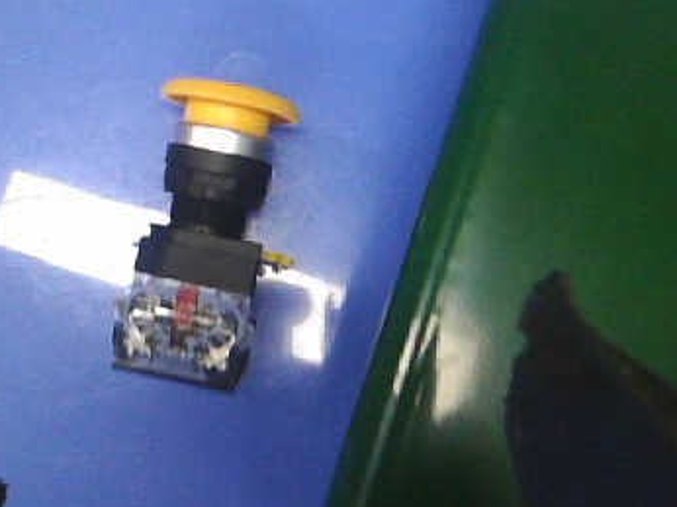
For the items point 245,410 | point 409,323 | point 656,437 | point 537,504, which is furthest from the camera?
point 245,410

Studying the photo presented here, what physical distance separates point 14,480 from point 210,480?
0.054 metres

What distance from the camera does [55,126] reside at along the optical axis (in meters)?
0.270

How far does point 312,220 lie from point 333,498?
87 millimetres

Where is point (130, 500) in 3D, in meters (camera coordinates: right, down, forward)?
(-0.057, 0.068, 0.267)

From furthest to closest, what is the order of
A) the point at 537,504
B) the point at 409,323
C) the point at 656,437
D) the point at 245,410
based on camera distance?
the point at 245,410 → the point at 409,323 → the point at 537,504 → the point at 656,437

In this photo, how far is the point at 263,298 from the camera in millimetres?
272

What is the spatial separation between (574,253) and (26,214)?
15.0cm

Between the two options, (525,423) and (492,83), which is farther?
(492,83)

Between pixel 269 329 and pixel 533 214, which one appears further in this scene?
pixel 269 329

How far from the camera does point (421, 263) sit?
21.6 centimetres

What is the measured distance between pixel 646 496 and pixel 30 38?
0.751 feet

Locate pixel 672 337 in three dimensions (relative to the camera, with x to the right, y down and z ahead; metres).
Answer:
(0.070, 0.017, 0.216)

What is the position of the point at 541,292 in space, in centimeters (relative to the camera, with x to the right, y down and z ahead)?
(2.6, 0.5, 12.9)

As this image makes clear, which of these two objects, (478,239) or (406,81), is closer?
(478,239)

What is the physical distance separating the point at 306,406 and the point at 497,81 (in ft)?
0.353

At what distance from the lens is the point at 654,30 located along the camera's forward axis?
22.0 centimetres

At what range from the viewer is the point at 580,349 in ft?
0.361

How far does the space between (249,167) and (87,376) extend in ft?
0.253

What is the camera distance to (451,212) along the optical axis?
21.4 cm

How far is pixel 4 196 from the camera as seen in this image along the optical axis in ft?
0.878

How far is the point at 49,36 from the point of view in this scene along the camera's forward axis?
10.69 inches

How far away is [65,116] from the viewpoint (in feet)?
0.888
